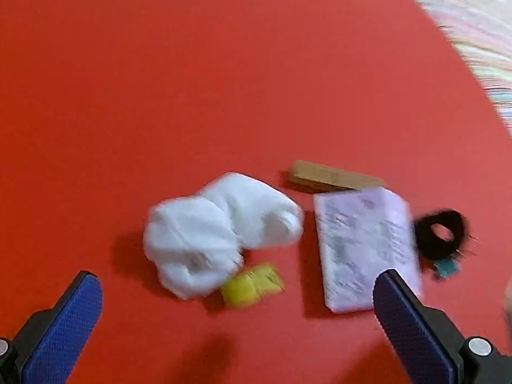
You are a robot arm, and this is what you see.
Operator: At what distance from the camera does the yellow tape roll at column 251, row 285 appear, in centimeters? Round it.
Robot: It's about 15cm away.
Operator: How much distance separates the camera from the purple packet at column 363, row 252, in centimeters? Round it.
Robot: It's roughly 17cm from the lens.
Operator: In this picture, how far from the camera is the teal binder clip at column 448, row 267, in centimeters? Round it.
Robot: Looks like 19cm.
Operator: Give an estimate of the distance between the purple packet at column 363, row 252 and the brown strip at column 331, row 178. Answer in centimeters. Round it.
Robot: Around 5cm.
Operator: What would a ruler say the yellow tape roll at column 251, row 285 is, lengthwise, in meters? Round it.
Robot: Looks like 0.03m.
